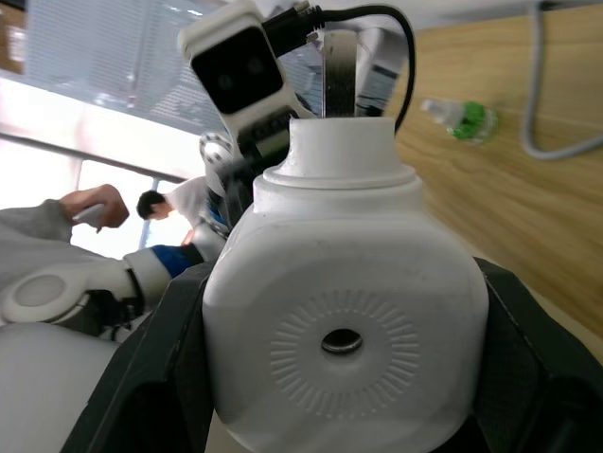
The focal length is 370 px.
### Estimate how far from the lens point <464, 161> is.
0.468m.

### Give me the direct distance from point <331, 16> to point <390, 345>.
0.182m.

### Could you work out the distance between point <321, 186> and point <500, 118>?
0.436m.

### What's the depth of point <500, 118> in this frame?
0.424m.

### Can you tell how much farther the camera is from point <232, 125> than from point <319, 419>?
0.128m.

### How far is point <331, 16> from me, looking through this camera?
0.195m.

### Along the viewing direction, how far away is point <321, 186>?
0.070m.

### Quick one: depth of point <390, 345>?
0.074m.

